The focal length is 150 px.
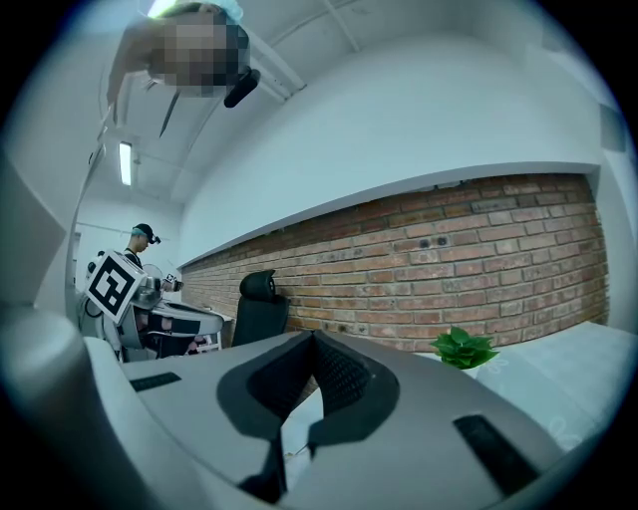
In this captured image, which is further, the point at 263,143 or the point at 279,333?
the point at 263,143

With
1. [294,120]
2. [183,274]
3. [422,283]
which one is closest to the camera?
[422,283]

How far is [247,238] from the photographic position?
3.576 ft

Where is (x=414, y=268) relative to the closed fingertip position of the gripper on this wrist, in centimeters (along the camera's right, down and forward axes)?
(39.3, 0.2, 43.9)

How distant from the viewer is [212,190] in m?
1.648

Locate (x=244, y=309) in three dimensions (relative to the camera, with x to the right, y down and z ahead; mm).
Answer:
(-468, 349, 876)

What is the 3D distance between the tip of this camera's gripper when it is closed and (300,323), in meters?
0.780

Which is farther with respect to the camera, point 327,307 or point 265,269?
point 265,269

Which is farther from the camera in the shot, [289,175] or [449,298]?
[289,175]

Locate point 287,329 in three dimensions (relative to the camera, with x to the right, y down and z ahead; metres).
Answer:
(-0.185, 0.452, 0.850)

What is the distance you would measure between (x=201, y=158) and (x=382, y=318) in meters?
3.258

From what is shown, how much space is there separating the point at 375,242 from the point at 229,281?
1.316m

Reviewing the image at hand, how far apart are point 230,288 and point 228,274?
141mm

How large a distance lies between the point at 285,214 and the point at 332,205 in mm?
265

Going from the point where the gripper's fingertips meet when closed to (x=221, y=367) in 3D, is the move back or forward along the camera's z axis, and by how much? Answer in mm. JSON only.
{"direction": "back", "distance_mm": 52}

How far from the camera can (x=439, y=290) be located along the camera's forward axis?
48.2 cm

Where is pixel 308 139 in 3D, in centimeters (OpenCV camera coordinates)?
(-5.9, -69.8, 78.5)

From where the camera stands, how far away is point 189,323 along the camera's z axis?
15.9 centimetres

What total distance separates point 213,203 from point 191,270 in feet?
4.816

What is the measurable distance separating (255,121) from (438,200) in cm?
198.0

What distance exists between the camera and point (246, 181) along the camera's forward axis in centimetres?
112.1

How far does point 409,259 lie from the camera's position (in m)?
0.561

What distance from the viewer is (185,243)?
2.217 metres

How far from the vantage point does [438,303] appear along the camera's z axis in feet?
1.561

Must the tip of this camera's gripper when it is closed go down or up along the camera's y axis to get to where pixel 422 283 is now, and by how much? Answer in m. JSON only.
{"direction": "down", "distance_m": 0.060}

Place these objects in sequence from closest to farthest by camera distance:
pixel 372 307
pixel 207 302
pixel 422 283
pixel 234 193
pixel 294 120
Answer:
1. pixel 422 283
2. pixel 372 307
3. pixel 294 120
4. pixel 234 193
5. pixel 207 302

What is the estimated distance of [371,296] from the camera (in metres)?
0.623
